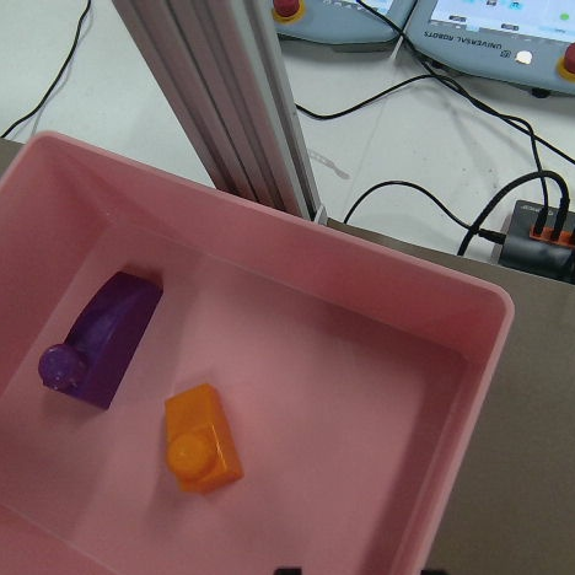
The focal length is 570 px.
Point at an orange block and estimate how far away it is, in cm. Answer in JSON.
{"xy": [203, 460], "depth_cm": 32.4}
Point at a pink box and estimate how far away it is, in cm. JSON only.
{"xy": [347, 350], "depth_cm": 39.3}
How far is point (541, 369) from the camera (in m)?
0.37
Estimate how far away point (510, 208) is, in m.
0.54
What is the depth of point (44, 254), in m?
0.41
